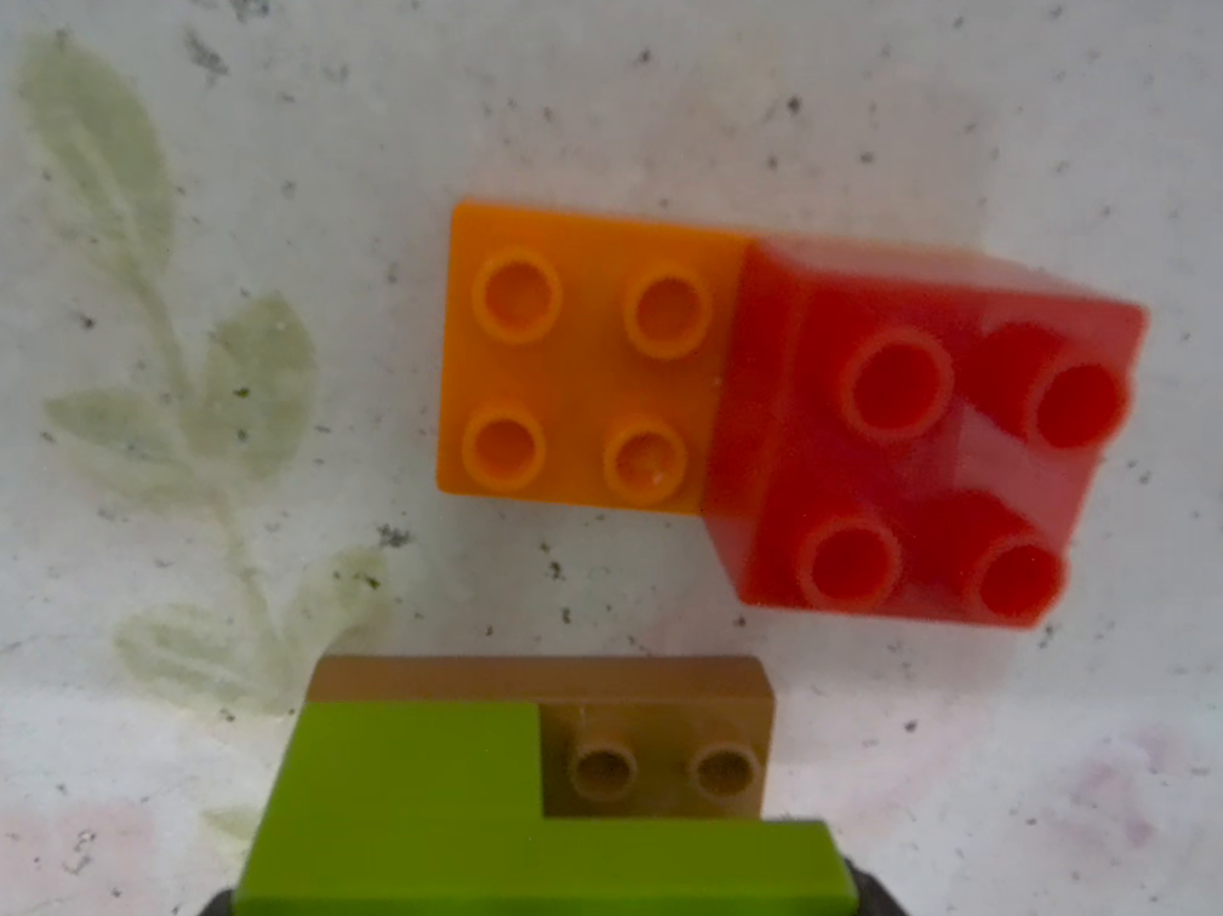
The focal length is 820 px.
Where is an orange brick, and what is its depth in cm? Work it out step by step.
Pixel: (587, 304)
Opposite edges: (571, 503), (602, 217)
Span in pixels = √((602 − 571)² + (503 − 217)²) = 288 px
Actual span ≈ 3.0 cm
Distance from the camera = focal length × actual span ÷ span in pixels = 820 × 3.0 ÷ 288 = 8.5 cm
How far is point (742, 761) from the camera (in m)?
0.111
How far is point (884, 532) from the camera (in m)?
0.074
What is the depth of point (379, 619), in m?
0.115
